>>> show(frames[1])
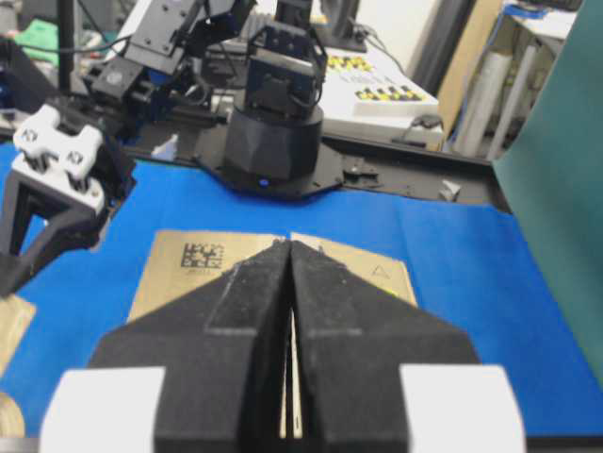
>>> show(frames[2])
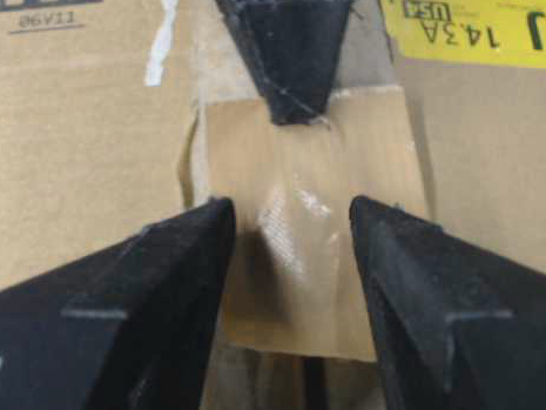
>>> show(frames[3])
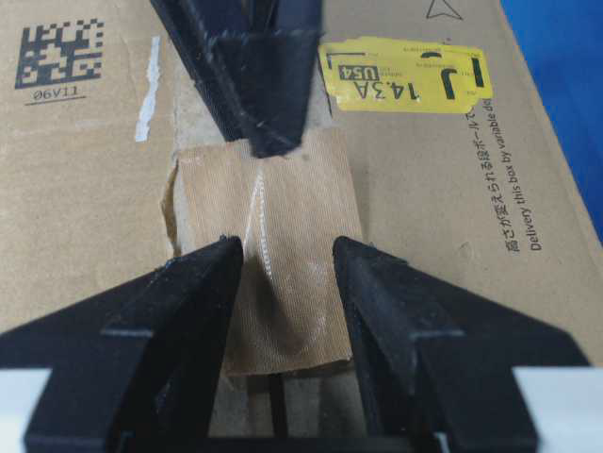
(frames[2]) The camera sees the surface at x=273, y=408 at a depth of 15.5 cm.
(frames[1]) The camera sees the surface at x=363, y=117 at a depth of 112.9 cm.
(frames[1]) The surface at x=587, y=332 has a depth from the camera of 62.5 cm.
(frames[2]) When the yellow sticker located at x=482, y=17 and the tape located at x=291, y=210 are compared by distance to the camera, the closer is the tape.
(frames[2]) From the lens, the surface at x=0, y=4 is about 21.9 cm away.
